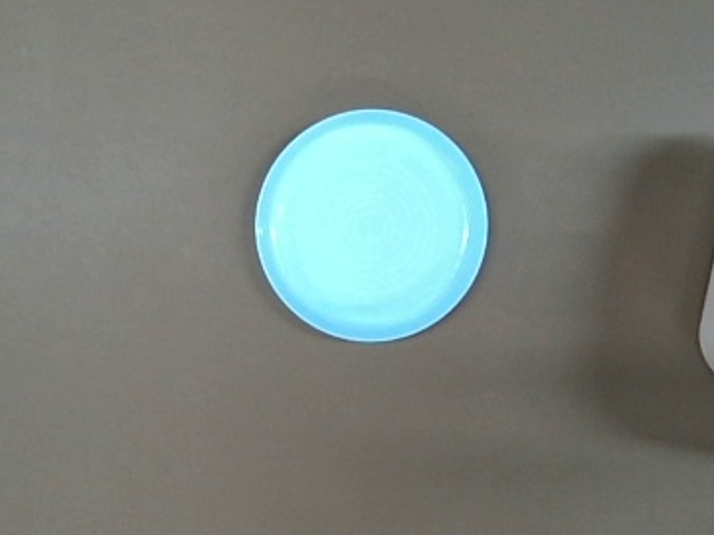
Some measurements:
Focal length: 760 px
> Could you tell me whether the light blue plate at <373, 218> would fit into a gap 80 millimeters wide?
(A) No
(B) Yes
A
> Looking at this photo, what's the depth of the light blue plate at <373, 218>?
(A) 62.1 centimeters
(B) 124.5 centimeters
A
